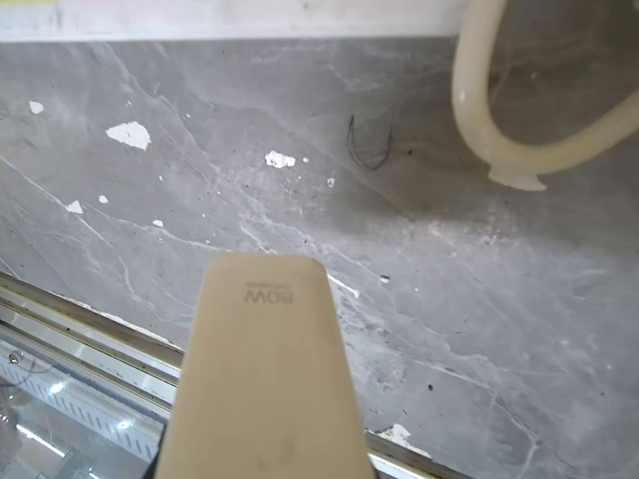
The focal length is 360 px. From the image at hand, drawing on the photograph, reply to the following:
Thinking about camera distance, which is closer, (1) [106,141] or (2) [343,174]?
(2) [343,174]

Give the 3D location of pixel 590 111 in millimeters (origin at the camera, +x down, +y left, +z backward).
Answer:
(-33, -72, -115)

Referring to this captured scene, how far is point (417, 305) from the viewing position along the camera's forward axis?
15.8 centimetres

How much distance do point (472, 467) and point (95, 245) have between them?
0.737ft

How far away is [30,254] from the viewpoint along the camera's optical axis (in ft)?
0.751

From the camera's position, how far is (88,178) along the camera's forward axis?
0.587 ft

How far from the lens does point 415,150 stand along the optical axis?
0.428ft

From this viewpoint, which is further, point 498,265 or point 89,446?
point 89,446

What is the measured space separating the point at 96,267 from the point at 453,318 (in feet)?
0.654

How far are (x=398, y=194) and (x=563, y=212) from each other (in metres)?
0.047

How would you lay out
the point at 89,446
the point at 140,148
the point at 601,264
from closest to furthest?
1. the point at 601,264
2. the point at 140,148
3. the point at 89,446

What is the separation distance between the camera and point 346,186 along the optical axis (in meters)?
0.143

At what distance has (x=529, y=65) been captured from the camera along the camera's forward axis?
0.113 metres

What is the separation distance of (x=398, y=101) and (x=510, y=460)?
0.500ft

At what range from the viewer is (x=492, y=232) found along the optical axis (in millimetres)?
137

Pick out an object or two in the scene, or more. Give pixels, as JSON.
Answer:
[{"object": "cream plug", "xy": [260, 403]}]

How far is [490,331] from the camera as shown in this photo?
0.154 meters

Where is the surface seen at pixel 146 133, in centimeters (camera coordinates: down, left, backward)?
(-4.6, 8.0, -15.6)
